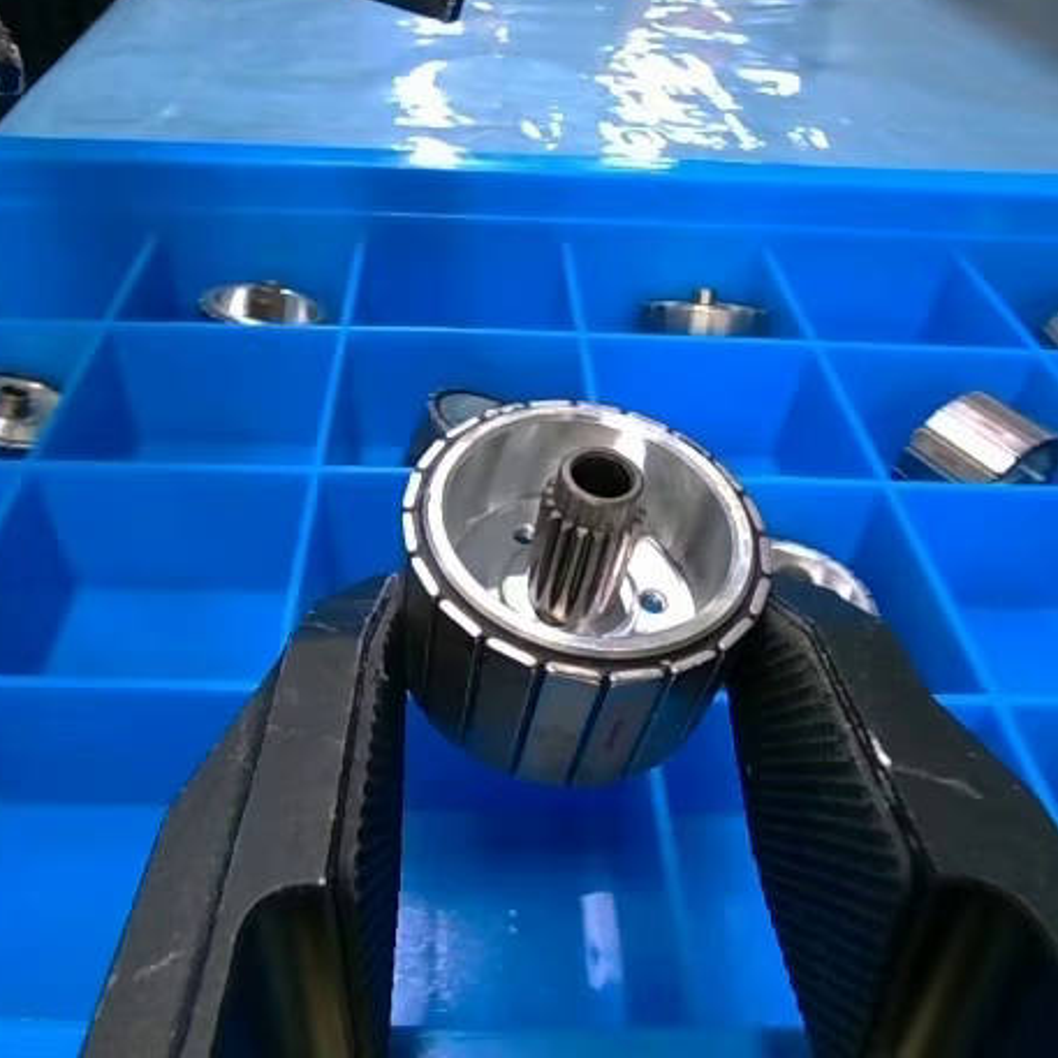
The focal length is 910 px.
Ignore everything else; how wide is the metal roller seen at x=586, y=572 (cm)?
3.3 centimeters

